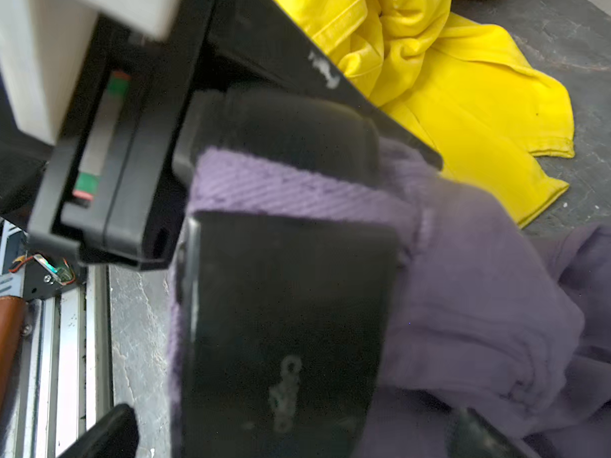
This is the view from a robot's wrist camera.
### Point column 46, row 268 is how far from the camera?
36.8 cm

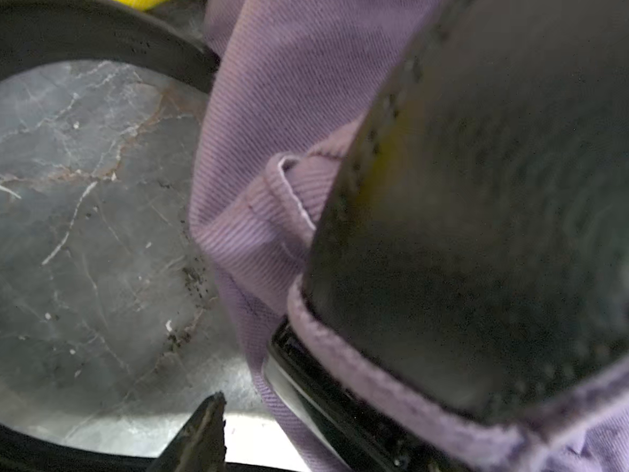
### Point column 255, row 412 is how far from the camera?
14.9 cm

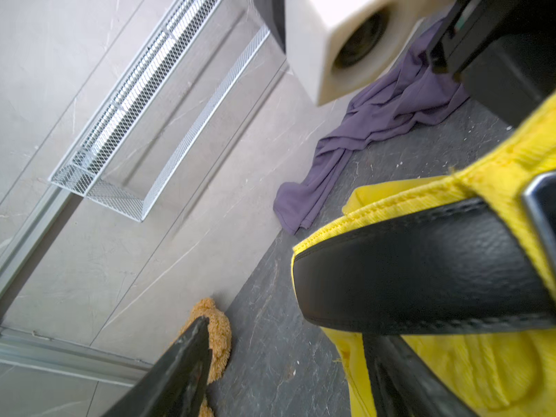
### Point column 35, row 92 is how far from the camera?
38.8 cm

